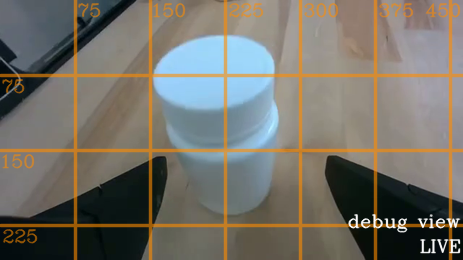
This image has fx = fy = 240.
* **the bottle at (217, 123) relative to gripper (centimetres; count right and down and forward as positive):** -1, -4, -4
